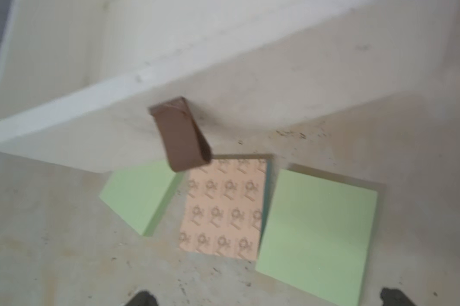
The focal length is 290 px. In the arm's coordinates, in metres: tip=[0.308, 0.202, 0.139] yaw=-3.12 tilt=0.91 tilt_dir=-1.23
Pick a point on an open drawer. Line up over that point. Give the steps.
Open drawer: pixel (76, 120)
Where the gripper would land: (338, 271)
Error right in the image ≈ -0.098 m
Error up in the image ≈ 0.065 m
Image right, in the arm's axes = (cos(yaw), sin(yaw)) = (cos(-3.12), sin(-3.12)) = (-1.000, -0.022)
Image up, in the arm's axes = (-sin(yaw), cos(yaw)) = (0.022, -1.000)
Move = error right × image right + error up × image up = -0.098 × (-1.000, -0.022) + 0.065 × (0.022, -1.000) = (0.099, -0.063) m
New position = tip + move = (0.308, 0.202) + (0.099, -0.063) = (0.407, 0.139) m
Distance to move = √(0.099² + (-0.063)²) = 0.117 m
Lined up already (within 0.02 m)? 0.117 ≥ 0.02, so no
